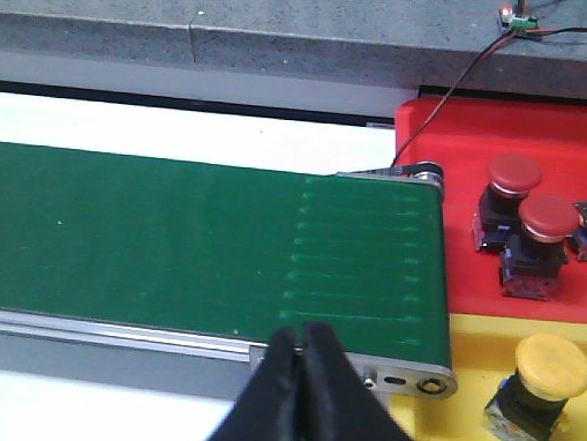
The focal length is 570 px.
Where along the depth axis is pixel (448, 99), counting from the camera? 0.515 m
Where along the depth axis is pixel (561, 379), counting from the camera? 0.289 m
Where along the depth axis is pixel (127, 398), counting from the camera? 0.366 m
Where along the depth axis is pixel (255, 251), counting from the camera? 0.363 m
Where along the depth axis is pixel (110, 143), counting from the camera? 0.557 m
